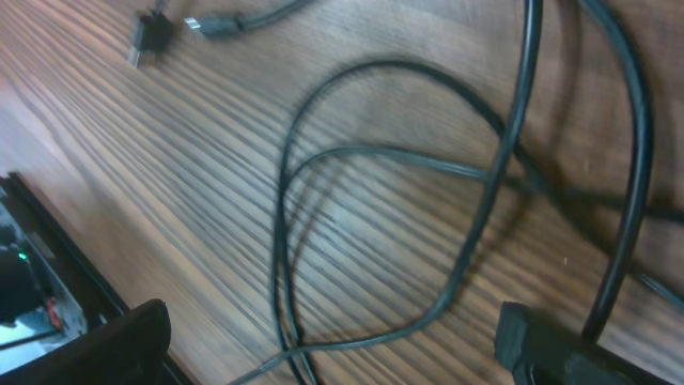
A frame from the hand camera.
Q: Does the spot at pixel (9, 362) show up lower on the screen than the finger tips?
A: yes
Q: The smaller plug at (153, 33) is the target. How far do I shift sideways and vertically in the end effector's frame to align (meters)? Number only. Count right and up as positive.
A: (-0.090, 0.072)
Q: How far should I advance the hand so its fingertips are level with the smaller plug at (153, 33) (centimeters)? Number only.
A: 11.0
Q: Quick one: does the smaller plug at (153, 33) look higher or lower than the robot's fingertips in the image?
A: higher
